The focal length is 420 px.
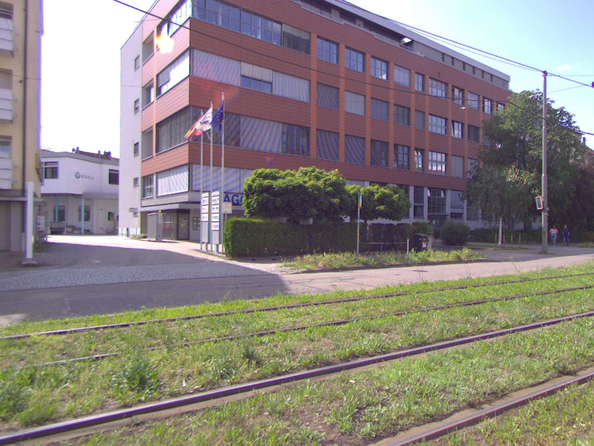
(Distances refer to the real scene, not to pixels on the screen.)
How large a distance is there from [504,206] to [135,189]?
110 feet

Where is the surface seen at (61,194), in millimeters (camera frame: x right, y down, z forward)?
(-34761, -4115, 63379)

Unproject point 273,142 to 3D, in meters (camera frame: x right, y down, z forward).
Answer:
(-2.02, -6.69, 36.25)

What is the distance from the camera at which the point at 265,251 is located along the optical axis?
61.5 ft

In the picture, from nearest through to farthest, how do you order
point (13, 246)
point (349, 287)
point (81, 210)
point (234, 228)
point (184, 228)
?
point (349, 287) < point (234, 228) < point (13, 246) < point (184, 228) < point (81, 210)

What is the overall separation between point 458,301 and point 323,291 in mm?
2744

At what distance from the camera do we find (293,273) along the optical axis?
43.4 feet

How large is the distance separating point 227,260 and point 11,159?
11.1m

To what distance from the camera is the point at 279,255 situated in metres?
18.8

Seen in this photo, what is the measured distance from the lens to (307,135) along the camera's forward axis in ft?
126

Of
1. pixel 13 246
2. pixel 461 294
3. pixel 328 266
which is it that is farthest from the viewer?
pixel 13 246

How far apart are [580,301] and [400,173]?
39.5 meters

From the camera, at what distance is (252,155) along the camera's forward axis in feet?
114

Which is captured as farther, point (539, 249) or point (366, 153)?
point (366, 153)

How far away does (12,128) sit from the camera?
19107 millimetres

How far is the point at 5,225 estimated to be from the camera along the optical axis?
63.3 ft

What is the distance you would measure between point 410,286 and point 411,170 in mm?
39421

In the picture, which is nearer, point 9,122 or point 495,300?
point 495,300

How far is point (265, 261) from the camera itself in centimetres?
1638

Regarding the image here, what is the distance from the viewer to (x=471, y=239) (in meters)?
33.3

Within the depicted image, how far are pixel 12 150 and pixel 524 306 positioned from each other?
826 inches

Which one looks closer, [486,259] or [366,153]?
[486,259]

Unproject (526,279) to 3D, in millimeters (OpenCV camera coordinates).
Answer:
(5855, 1376, 10338)
